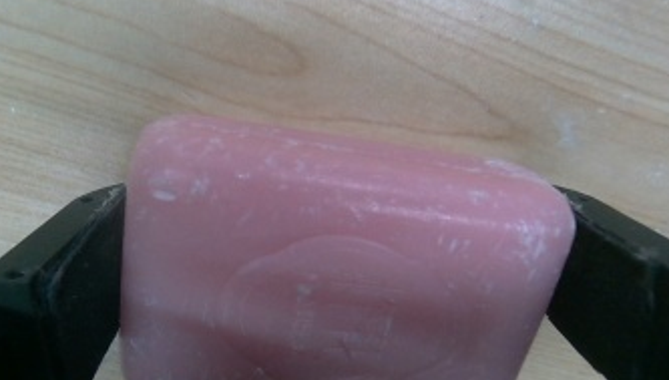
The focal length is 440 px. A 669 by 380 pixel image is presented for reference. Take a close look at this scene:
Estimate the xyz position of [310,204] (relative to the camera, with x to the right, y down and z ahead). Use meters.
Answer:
(-0.004, 0.002, 0.062)

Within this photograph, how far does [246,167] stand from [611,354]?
65 millimetres

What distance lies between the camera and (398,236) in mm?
64

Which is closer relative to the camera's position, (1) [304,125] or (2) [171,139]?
(2) [171,139]

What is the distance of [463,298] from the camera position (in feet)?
0.224

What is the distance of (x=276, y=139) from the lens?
6.4 cm

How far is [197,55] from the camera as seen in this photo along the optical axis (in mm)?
85

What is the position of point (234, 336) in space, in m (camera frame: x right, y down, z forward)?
(-0.016, 0.024, 0.069)

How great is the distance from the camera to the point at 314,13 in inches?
3.34

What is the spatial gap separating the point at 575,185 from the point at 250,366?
82 mm

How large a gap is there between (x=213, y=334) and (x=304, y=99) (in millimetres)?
49

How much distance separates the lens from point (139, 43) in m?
0.084

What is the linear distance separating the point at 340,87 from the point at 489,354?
0.056 m

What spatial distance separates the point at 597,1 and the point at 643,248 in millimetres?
51

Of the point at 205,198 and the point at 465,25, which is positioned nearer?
the point at 205,198

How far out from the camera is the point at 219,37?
85 mm

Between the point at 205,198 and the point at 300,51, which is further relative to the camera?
the point at 300,51

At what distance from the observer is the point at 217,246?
2.51 inches

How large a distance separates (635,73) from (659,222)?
0.038 metres

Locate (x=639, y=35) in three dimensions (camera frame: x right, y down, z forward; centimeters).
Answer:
(6.2, -3.1, 9.2)

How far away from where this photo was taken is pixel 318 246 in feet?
0.210
